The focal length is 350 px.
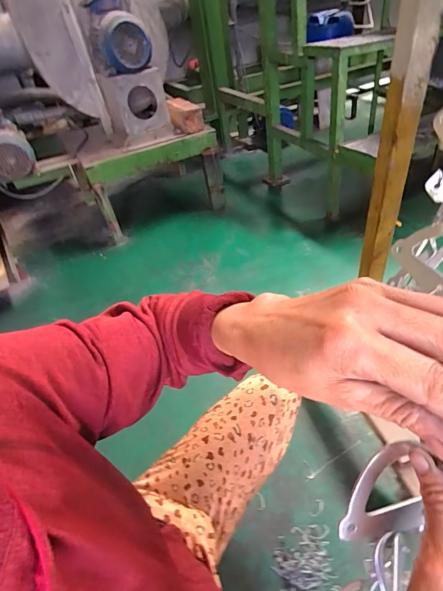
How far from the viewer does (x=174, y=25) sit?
1.941 meters

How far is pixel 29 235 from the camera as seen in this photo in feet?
5.982

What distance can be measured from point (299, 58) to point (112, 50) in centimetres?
66.7

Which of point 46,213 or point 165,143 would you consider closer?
point 165,143

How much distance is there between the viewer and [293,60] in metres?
1.408

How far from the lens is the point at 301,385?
179 millimetres

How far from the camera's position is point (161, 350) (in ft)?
1.110

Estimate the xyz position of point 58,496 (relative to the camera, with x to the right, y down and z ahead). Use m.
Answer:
(-0.098, 0.124, 0.220)

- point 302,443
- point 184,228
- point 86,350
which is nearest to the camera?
point 86,350

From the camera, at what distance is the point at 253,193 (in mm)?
1909

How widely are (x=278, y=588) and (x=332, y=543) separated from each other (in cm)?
13.2

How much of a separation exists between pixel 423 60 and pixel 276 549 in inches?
32.27

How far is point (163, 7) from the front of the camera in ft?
6.014

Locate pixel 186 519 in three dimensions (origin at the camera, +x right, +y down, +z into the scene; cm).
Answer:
(-4.7, 32.3, 49.4)

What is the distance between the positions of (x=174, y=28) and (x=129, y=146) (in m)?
0.930

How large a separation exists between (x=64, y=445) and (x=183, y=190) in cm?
188.8

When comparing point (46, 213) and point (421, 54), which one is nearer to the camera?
point (421, 54)

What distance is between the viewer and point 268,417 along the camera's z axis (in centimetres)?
53.4

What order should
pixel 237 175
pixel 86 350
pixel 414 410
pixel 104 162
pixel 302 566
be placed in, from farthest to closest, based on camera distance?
pixel 237 175 → pixel 104 162 → pixel 302 566 → pixel 86 350 → pixel 414 410

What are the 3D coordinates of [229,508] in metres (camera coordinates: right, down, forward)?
(0.016, 0.327, 0.521)

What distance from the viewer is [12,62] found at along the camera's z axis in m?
1.692

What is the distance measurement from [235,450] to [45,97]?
6.244 feet

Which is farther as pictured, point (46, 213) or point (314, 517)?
point (46, 213)
